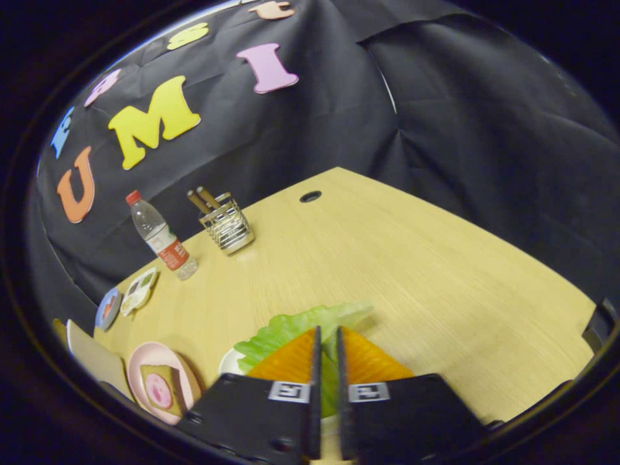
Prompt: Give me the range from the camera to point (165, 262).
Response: roughly 35.2 cm

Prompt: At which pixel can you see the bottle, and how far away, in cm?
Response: (161, 236), 33.6 cm

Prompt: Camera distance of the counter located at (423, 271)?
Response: roughly 19.9 cm

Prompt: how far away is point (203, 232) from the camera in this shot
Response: roughly 59.0 cm

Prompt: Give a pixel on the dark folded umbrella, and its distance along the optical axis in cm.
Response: This image doesn't seem to have a dark folded umbrella in it.

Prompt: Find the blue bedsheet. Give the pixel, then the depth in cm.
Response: This image doesn't seem to have a blue bedsheet in it.

